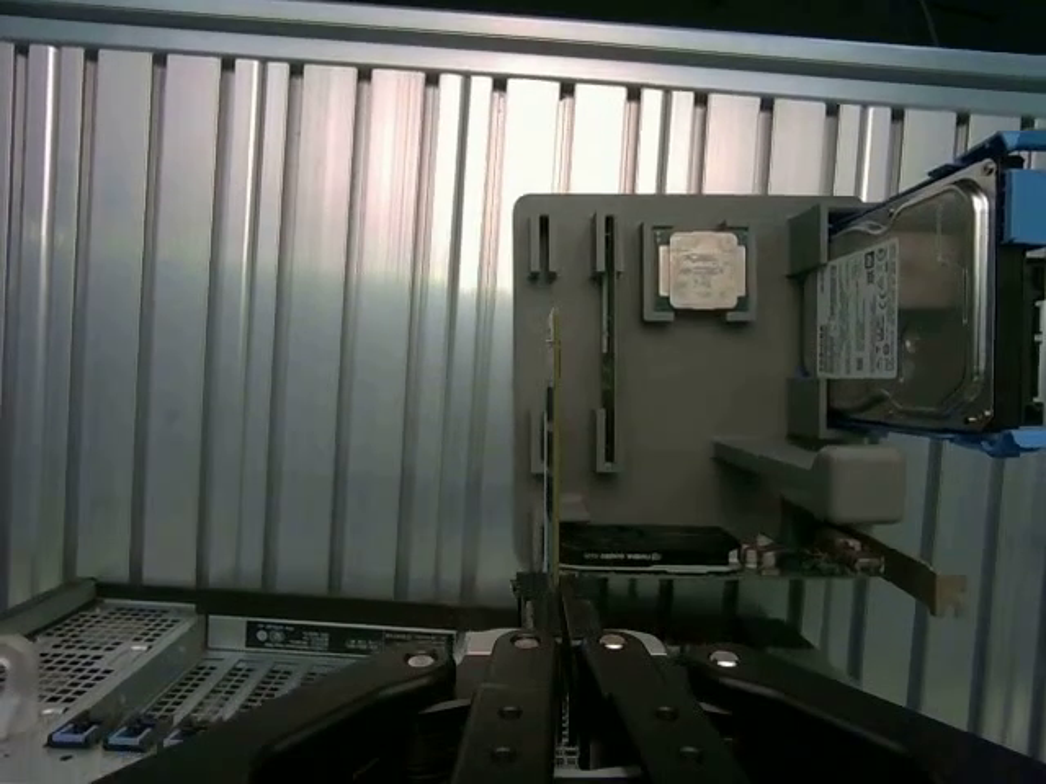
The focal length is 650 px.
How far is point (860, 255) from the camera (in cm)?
31.0
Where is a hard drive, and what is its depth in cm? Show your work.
Position in the image: (920, 330)
Endpoints: (922, 187), (922, 428)
Size in the image = 428 - 187 = 241 px
True size ≈ 10.1 cm
Depth = focal length × true size / size in the image = 650 × 10.1 / 241 = 27.2 cm
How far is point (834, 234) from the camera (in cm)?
34.3
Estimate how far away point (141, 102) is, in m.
0.38
